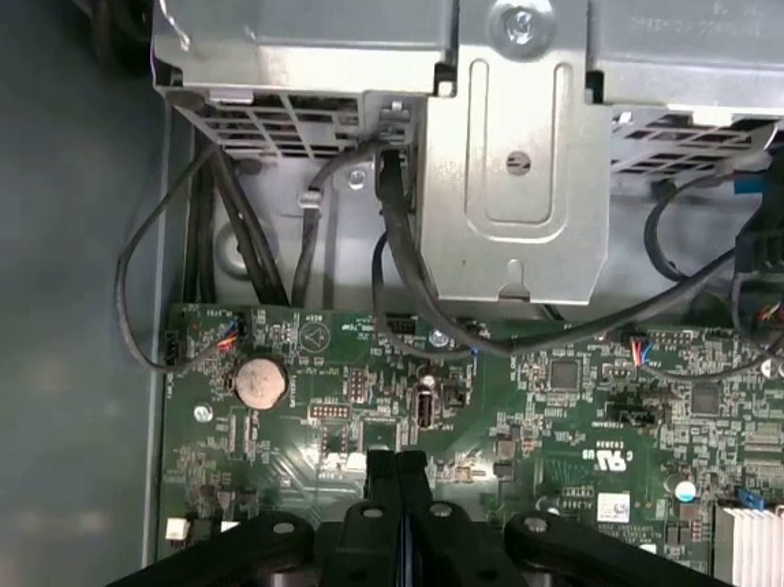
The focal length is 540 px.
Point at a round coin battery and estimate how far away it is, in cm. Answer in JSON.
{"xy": [260, 381], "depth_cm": 21.4}
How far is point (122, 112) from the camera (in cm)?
17.7
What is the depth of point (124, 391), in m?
0.190
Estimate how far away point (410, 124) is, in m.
0.157
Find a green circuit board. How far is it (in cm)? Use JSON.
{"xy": [589, 403], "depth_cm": 21.9}
